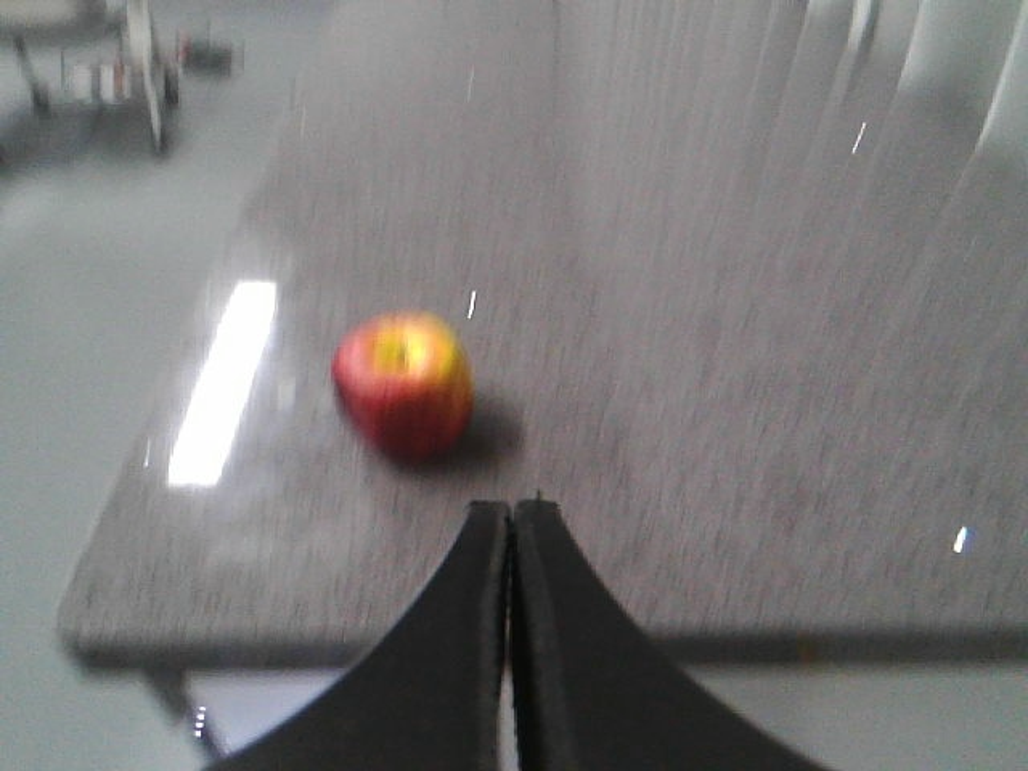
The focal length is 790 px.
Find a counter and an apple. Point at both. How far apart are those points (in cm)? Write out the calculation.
Counter: at (691, 241), depth ≈ 59.9 cm
Apple: at (403, 384), depth ≈ 39.6 cm
Difference across the image ≈ 21.4 cm
Depth difference = 59.9 - 39.6 = 20.3 cm
Distance = sqrt(difference across the image^2 + depth difference^2) = sqrt(21.4^2 + 20.3^2) = 29.5 cm
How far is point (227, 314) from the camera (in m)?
0.52
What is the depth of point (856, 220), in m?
0.63
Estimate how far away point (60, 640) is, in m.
0.35
